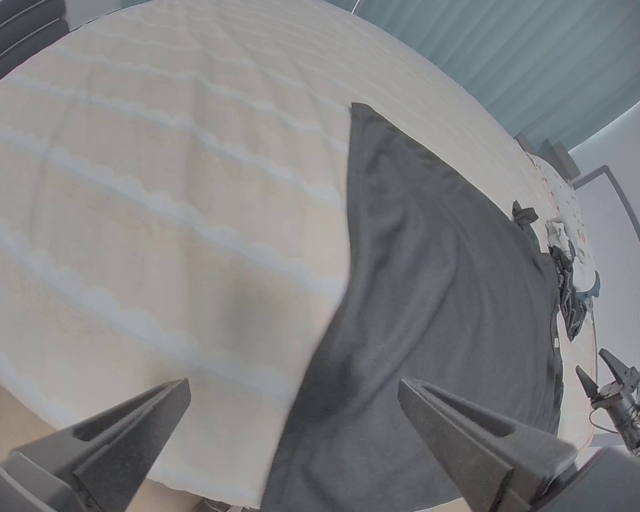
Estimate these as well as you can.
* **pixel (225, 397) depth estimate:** 10.8 cm.
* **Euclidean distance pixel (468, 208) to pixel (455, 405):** 31.4 cm.
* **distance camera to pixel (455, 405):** 6.2 cm.
